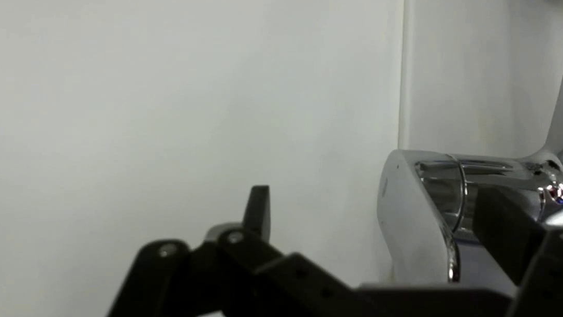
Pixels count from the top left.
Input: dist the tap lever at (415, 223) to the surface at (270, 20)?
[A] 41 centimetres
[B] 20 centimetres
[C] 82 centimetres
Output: B
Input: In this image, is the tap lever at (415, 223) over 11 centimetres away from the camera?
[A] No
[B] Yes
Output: B
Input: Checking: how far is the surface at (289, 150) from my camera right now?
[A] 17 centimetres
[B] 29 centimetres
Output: B
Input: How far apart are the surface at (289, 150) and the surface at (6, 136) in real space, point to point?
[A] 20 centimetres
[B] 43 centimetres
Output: A
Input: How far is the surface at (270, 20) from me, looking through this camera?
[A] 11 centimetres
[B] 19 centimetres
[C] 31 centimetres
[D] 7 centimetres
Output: C
